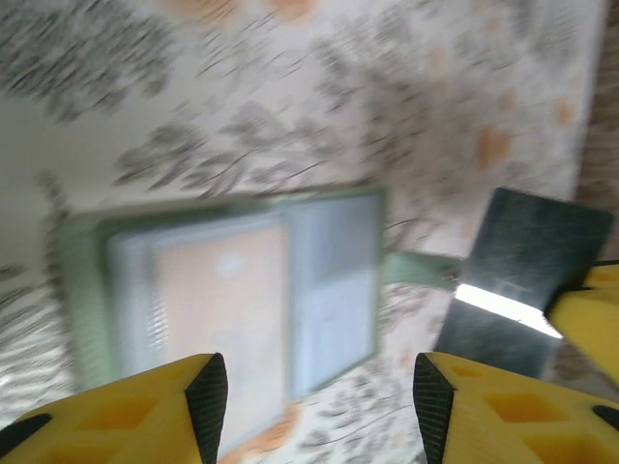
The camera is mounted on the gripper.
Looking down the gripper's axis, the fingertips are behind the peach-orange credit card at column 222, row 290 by six centimetres.
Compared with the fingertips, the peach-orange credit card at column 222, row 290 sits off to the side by four centimetres to the left.
